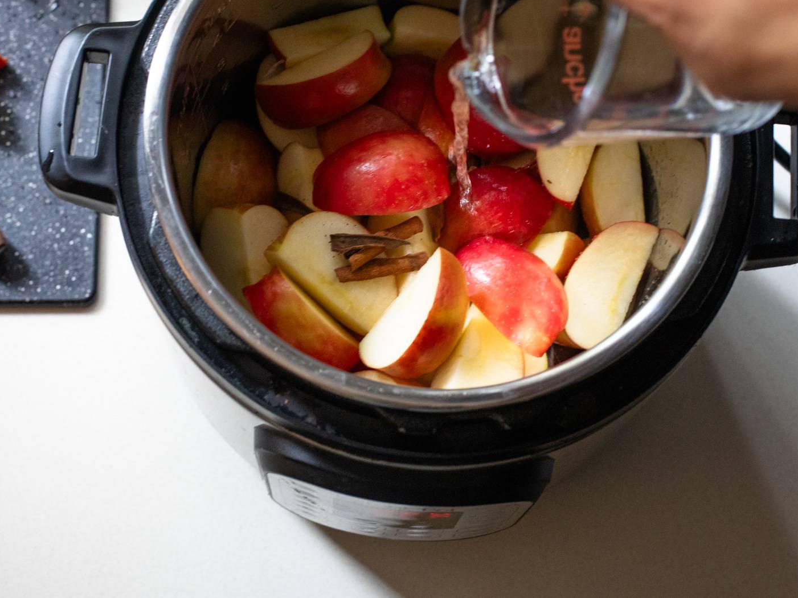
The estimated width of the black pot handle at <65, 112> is 34 millimeters.
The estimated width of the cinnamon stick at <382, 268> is 9 millimeters.
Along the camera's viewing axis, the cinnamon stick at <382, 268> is 484 millimeters out.
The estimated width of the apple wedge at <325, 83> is 34 millimeters.
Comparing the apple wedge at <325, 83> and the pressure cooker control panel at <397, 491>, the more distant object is the apple wedge.
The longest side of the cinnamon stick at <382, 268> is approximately 45 millimeters.
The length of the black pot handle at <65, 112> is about 78 millimeters.
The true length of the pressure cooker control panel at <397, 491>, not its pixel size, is 117 millimeters.
